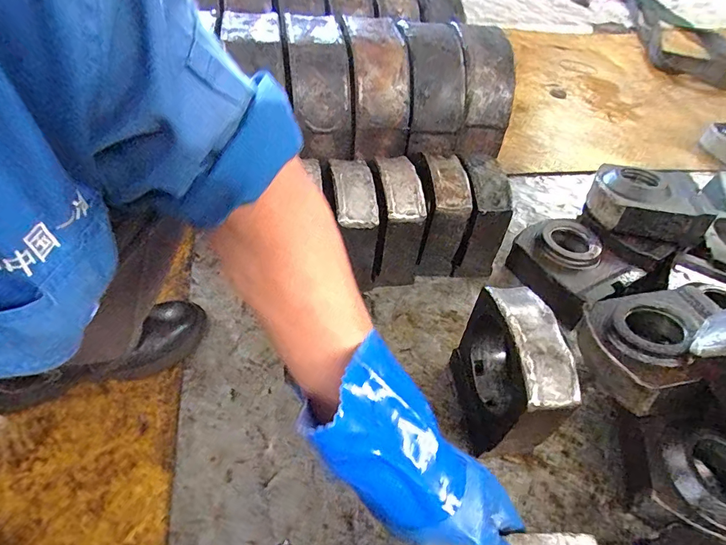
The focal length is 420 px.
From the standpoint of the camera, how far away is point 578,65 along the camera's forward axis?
4.508 feet

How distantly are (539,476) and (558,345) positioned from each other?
201 millimetres

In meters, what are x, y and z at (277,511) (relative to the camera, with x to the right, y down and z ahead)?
(-0.099, 0.277, 0.492)

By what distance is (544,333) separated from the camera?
455 millimetres

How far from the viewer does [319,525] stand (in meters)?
0.48

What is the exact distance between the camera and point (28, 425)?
0.55 m

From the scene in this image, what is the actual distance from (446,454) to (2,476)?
0.54 meters

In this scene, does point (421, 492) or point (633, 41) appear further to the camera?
point (633, 41)

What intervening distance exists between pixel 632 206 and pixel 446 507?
0.68m

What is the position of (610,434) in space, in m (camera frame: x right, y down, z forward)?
(0.347, 0.226, 0.572)

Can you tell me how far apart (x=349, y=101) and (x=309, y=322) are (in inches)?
18.71

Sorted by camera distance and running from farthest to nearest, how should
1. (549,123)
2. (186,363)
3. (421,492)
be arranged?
(549,123)
(186,363)
(421,492)

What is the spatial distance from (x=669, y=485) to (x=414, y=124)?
0.62 meters

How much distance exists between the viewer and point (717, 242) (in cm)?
77.1

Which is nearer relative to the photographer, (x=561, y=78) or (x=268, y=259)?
(x=268, y=259)

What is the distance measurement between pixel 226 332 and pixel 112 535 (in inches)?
10.52

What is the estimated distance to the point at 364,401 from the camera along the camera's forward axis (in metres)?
0.27

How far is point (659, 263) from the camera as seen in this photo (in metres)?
0.74

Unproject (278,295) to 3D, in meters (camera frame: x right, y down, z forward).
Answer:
(-0.061, 0.016, 0.303)

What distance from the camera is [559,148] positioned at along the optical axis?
1.06 m

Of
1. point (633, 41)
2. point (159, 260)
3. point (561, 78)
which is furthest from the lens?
point (633, 41)

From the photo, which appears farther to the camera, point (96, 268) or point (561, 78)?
point (561, 78)

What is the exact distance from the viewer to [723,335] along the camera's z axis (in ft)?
1.55
